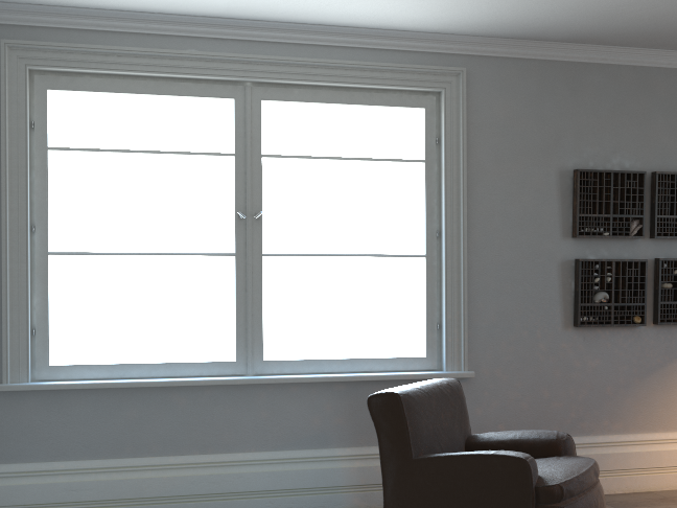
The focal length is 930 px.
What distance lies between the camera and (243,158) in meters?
5.24

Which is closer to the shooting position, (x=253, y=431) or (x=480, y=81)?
(x=253, y=431)

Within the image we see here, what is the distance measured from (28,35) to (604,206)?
345cm

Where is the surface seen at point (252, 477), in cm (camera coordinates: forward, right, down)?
(507, -48, 123)

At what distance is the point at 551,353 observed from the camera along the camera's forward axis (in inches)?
220

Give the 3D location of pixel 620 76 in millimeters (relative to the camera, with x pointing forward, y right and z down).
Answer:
(5784, 1748, -1097)

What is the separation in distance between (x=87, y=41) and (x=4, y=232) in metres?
1.11

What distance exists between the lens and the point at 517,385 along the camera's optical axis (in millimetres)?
5525

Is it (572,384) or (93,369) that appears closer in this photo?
(93,369)

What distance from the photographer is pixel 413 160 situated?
5.47m

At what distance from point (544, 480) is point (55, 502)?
8.44 feet

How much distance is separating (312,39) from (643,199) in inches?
88.3

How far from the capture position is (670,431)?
5.76m

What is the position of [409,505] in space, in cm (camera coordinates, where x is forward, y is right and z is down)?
(403, 31, 111)

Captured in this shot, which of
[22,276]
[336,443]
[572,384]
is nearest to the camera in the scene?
[22,276]

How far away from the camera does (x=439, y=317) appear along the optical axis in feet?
18.0

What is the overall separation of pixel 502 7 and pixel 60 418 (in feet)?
10.5

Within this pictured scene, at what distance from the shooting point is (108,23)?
198 inches

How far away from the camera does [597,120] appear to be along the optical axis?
573 cm

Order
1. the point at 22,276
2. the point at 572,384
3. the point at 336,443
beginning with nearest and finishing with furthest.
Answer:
the point at 22,276 < the point at 336,443 < the point at 572,384

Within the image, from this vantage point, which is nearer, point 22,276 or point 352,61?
point 22,276

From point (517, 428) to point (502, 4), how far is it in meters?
2.44

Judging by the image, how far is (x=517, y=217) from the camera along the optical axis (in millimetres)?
5576
